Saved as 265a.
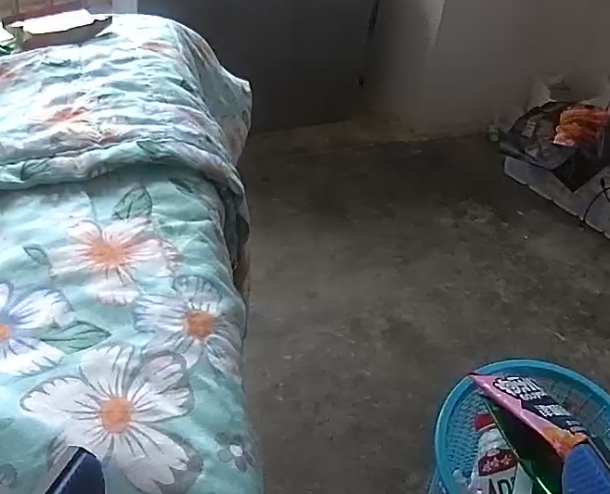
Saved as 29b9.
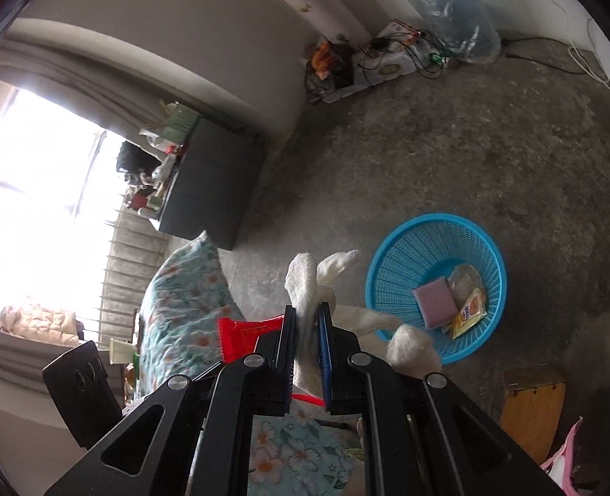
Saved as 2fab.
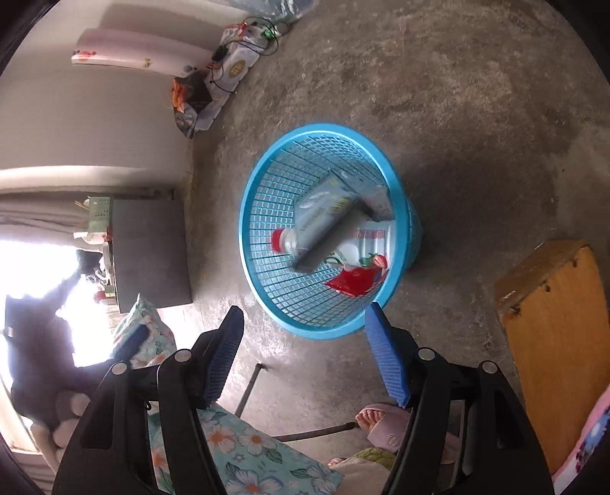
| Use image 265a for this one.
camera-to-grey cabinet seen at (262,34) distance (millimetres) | 1209 |
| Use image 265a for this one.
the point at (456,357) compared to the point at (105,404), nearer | point at (105,404) |
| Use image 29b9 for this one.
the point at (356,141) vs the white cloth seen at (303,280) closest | white cloth seen at (303,280) |
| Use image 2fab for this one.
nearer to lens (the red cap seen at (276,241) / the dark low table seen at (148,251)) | red cap |
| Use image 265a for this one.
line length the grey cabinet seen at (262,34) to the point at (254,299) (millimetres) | 613 |
